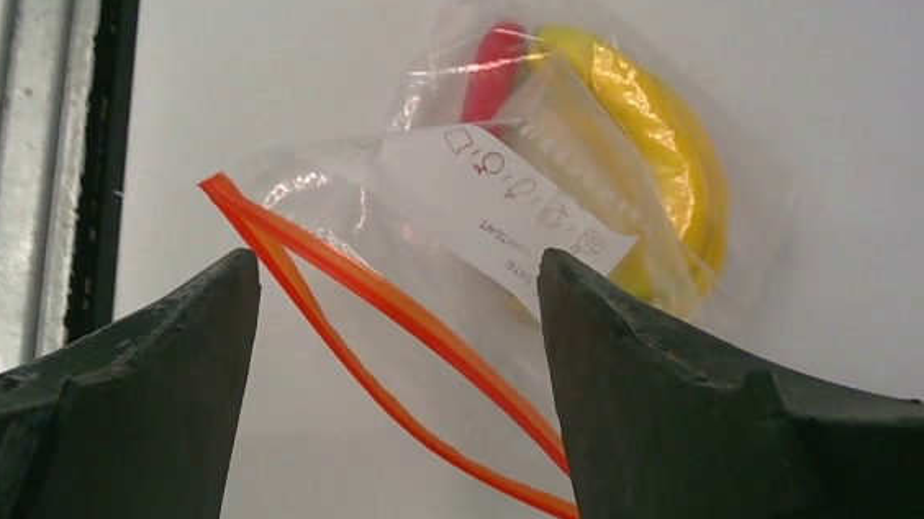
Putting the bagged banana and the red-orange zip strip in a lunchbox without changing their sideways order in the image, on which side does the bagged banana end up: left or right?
Right.
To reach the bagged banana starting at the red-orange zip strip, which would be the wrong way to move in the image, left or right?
Left.
